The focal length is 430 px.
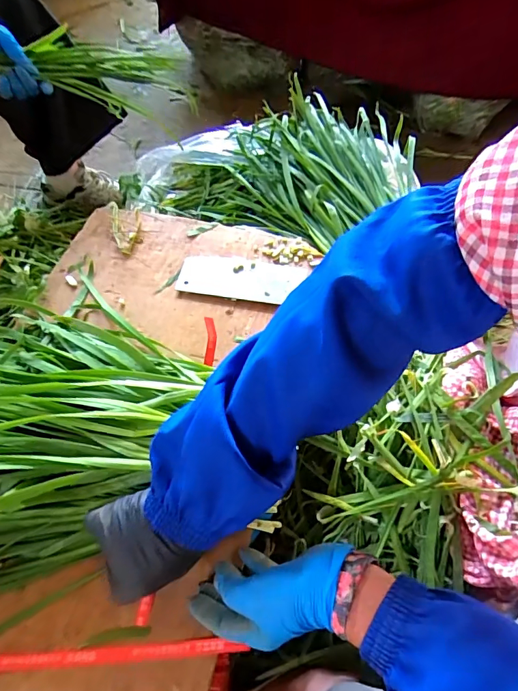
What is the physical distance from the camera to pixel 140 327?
0.571 meters

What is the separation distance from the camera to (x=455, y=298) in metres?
0.234

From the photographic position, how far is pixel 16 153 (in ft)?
3.782

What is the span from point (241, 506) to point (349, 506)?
247 mm

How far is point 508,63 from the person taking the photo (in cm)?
118.7

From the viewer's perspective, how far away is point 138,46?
5.007ft

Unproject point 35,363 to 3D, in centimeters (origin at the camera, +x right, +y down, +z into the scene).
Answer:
(-24.0, 2.1, 48.9)

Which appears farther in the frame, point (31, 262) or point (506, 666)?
point (31, 262)

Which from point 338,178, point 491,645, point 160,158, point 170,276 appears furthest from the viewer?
point 160,158

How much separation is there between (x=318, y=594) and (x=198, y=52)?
60.87 inches

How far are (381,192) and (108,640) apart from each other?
0.718m

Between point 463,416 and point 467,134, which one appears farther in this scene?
point 467,134

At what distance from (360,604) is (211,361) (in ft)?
1.033

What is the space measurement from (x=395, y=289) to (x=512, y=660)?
0.710 ft

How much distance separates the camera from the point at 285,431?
31.6 cm

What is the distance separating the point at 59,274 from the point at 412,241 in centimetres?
52.6

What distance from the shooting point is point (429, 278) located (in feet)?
0.762

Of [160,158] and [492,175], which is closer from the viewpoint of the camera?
[492,175]

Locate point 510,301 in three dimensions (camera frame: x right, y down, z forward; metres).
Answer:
(0.128, -0.022, 0.211)

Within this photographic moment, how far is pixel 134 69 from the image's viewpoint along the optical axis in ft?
2.490

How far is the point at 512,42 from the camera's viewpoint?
3.686 feet

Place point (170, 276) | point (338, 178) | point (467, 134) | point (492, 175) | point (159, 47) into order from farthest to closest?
point (159, 47) > point (467, 134) > point (338, 178) > point (170, 276) > point (492, 175)

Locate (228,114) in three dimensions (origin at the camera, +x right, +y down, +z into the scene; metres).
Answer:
(-0.090, -0.741, 1.422)
